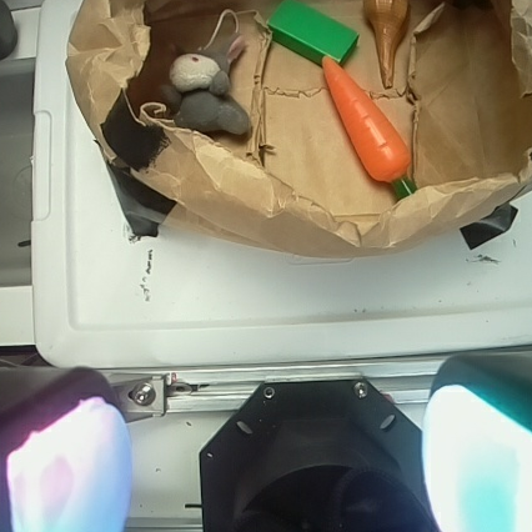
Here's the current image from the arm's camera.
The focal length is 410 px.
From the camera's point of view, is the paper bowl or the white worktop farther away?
the white worktop
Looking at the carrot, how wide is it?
1.0 inches
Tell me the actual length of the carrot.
3.8 inches
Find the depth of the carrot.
10.5 inches
